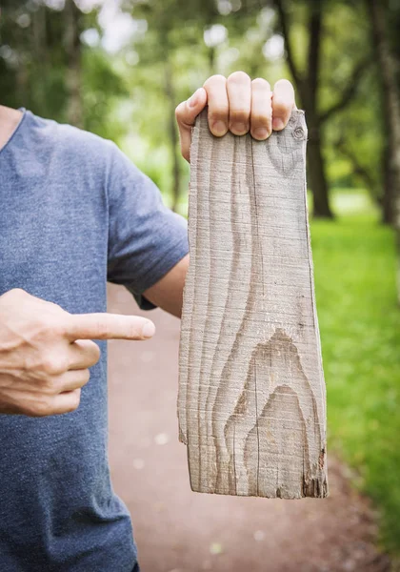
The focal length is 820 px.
At full length, the weathered wood plank at pixel (252, 319) measures close to 29.5 centimeters.
A grasp on the weathered wood plank at pixel (252, 319) requires a jaw opening of about 10.9 centimeters.
